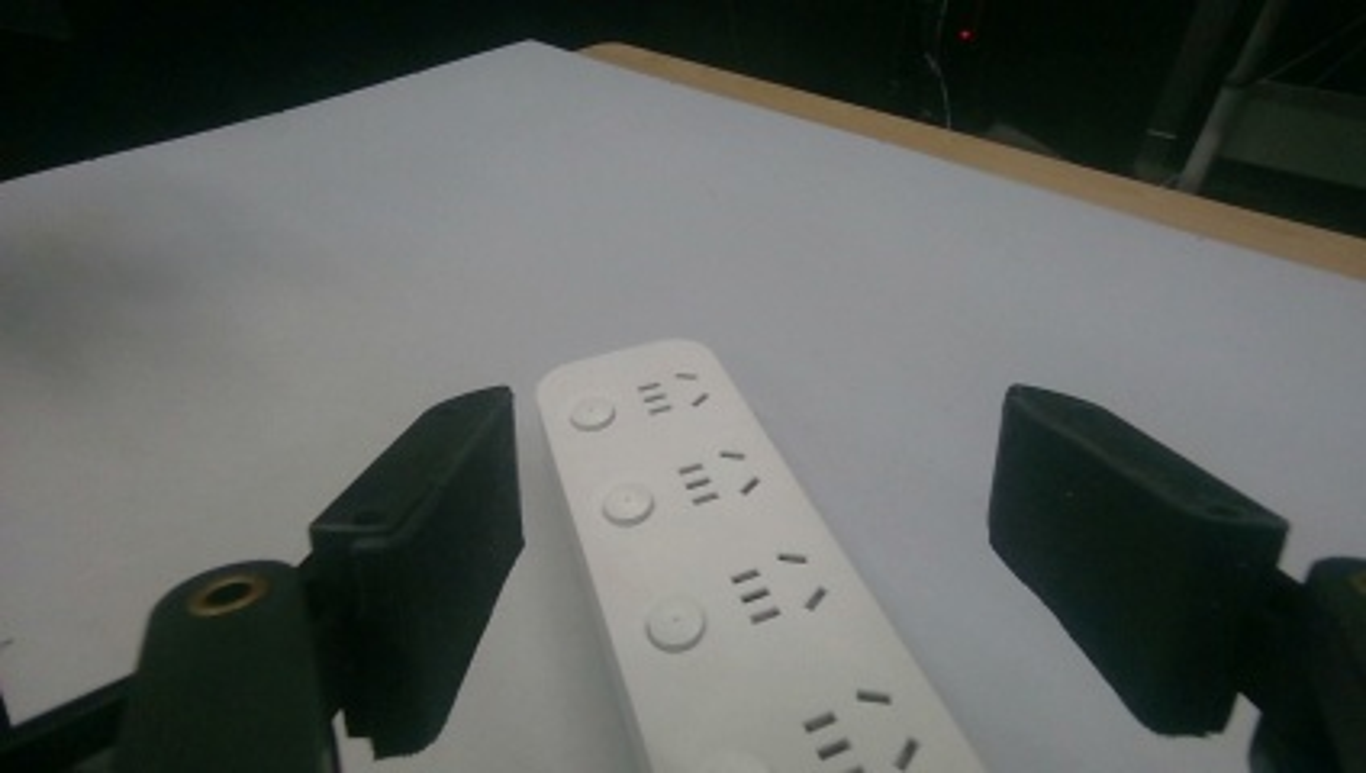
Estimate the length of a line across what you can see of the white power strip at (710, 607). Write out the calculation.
Physical span: about 6.7 cm
Endpoints: (618, 667), (826, 532)
Span in pixels = sqrt((826 - 618)^2 + (667 - 532)^2) = 248 px
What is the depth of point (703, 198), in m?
0.43
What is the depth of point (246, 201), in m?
0.43
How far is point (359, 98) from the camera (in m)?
0.58
